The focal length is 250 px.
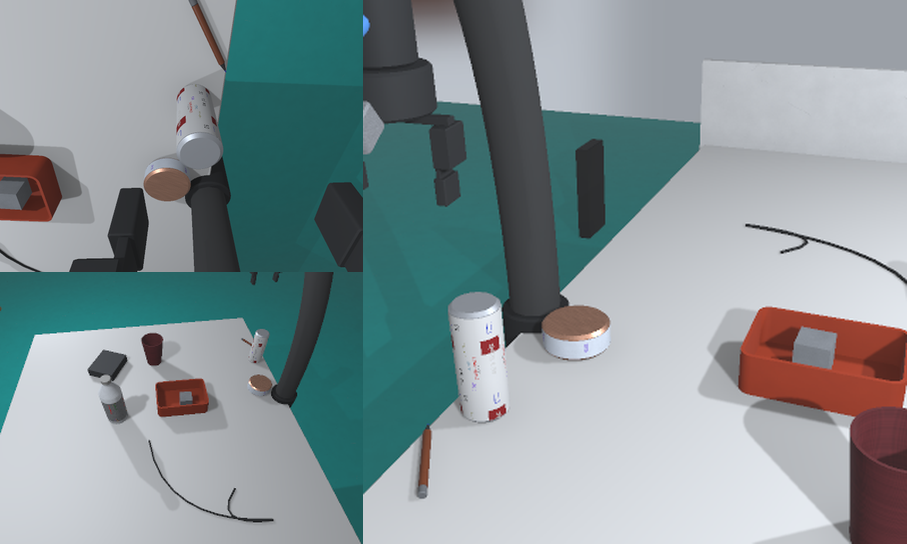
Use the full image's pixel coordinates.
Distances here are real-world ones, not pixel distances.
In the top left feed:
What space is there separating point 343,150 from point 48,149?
1697 mm

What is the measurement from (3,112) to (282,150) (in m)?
1.502

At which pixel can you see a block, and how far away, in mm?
(12, 193), 448 mm

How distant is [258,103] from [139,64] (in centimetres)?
114.4

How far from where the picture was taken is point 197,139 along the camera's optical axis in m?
0.271

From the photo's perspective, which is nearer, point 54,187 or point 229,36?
point 229,36

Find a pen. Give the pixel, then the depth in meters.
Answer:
(207, 31), 0.326 meters

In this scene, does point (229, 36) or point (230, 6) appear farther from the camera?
point (229, 36)

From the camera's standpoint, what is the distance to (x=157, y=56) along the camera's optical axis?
353mm

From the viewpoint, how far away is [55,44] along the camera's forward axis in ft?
1.123

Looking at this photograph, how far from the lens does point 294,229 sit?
206.6 cm

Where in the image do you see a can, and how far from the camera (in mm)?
(197, 128), 277 mm

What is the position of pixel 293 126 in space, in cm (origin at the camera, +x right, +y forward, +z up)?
(65.7, 148.2, 5.7)

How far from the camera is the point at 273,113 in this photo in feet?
4.690

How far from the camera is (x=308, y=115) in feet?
4.721

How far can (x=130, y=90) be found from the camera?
0.382 m

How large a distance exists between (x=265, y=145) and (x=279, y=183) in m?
0.375

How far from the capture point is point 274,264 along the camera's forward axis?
2.385 meters

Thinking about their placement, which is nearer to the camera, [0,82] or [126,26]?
[126,26]

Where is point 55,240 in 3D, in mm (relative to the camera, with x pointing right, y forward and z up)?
(-301, 605, -249)
